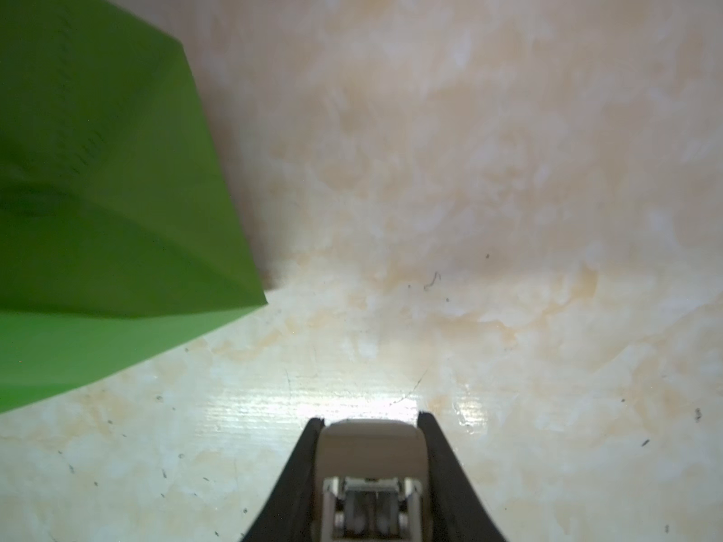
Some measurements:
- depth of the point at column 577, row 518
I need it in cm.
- Roughly 19.0 cm.
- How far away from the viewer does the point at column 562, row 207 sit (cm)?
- About 18.2 cm from the camera.
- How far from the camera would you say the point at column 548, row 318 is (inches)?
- About 7.3 in.
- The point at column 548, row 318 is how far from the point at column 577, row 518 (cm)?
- Best guess: 12.0 cm.
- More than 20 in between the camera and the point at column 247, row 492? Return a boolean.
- false
